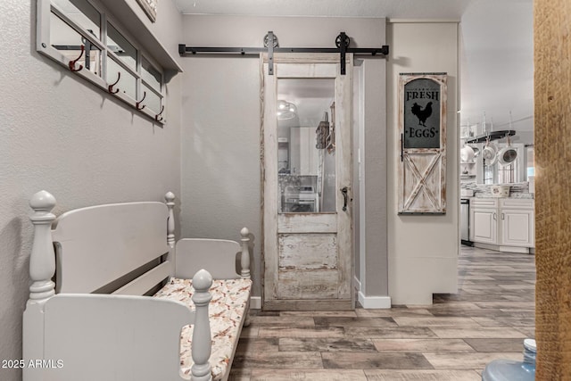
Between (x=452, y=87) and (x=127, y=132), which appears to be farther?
(x=452, y=87)

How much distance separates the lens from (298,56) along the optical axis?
2.59 m

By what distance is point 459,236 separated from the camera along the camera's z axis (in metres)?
2.73

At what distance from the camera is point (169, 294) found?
6.11ft

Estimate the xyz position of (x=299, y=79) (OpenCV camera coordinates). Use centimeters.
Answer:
(12, -95, 263)

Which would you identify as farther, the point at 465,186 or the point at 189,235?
the point at 465,186

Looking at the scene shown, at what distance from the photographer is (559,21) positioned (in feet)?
1.46

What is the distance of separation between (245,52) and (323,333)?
2294 millimetres

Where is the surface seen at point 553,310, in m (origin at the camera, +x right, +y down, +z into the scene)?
(0.41, 0.18, 0.46)

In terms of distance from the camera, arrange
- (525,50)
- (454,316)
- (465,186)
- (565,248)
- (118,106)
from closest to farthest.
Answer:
(565,248) < (118,106) < (454,316) < (525,50) < (465,186)

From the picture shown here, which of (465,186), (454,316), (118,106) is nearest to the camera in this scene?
(118,106)

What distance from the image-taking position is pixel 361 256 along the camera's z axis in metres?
2.76

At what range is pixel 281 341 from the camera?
2.08 m

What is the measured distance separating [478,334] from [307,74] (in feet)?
7.84

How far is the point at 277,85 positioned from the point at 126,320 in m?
2.14

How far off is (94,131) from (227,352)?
1143 mm

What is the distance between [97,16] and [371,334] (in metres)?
2.50

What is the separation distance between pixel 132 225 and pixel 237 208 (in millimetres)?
1113

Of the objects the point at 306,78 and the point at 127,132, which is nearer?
the point at 127,132

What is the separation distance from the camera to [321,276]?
2623 mm

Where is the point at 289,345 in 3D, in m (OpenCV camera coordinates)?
(0.03, 1.03, 2.02)

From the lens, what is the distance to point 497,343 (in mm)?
2066

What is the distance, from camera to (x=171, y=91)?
2412 millimetres
